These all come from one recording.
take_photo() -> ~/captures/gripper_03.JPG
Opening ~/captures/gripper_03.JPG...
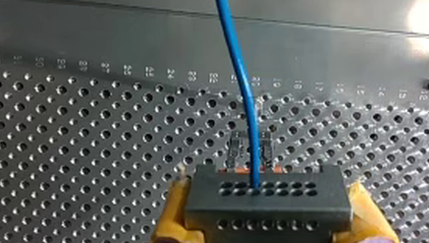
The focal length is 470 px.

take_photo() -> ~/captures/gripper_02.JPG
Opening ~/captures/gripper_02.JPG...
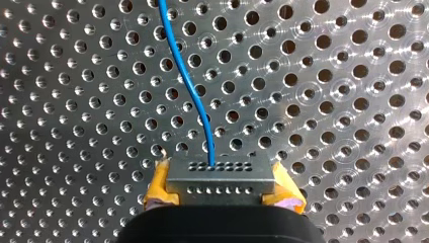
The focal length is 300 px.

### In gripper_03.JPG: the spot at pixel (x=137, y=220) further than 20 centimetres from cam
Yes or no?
yes

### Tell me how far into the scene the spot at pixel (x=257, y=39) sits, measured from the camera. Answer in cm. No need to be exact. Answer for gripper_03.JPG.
43

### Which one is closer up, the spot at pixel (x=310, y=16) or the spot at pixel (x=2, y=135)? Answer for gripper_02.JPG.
spot at pixel (x=310, y=16)

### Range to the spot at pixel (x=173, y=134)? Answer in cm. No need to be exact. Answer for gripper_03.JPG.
46

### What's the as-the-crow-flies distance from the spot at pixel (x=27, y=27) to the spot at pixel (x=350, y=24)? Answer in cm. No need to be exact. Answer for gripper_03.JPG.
29

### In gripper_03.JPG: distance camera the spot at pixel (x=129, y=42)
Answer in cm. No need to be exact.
44

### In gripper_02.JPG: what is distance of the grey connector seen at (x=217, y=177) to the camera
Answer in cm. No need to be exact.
12

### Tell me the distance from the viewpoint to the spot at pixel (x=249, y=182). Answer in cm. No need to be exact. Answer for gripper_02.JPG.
12

